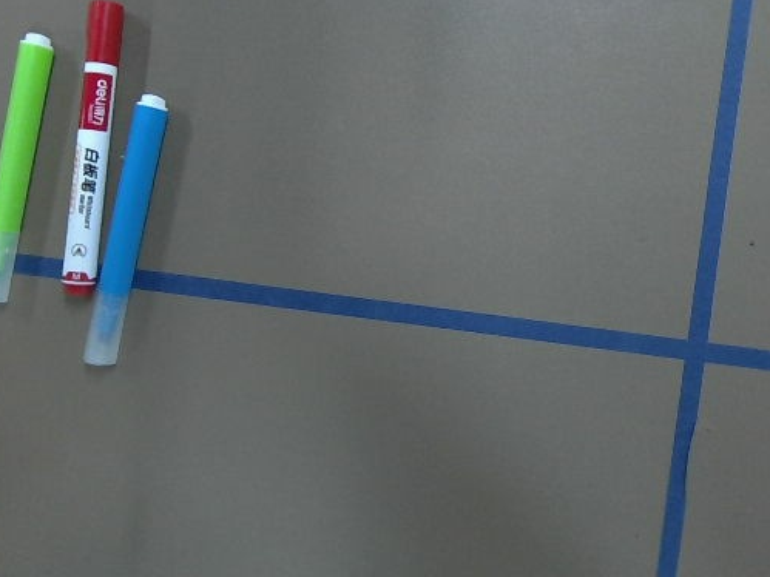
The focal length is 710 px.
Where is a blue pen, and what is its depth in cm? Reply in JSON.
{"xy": [147, 130], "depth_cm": 34.6}
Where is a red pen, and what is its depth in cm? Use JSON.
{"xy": [107, 14], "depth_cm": 34.7}
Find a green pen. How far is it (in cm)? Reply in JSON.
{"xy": [34, 60], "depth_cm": 34.9}
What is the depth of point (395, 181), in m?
0.36
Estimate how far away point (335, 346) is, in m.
0.36
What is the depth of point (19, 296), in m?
0.36
